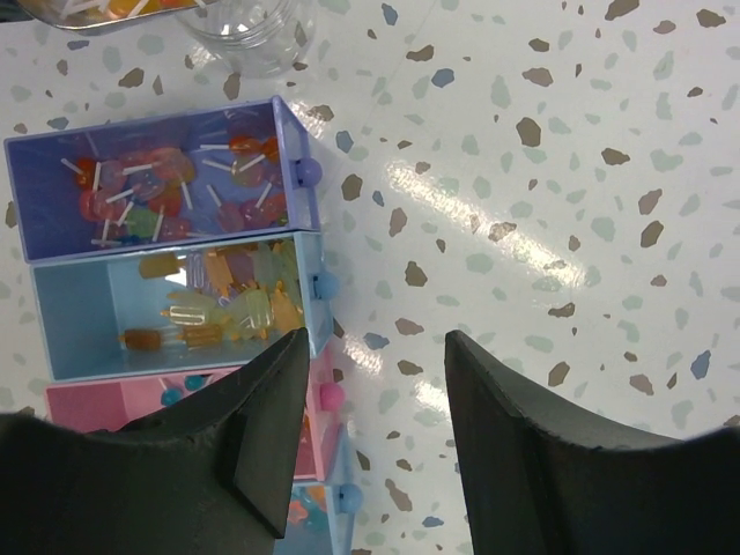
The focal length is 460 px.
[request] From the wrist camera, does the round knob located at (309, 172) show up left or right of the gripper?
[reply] left
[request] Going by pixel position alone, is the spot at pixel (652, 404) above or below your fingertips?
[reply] below
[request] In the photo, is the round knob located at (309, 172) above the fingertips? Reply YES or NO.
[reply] YES
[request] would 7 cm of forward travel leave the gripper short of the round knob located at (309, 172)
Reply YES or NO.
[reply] YES
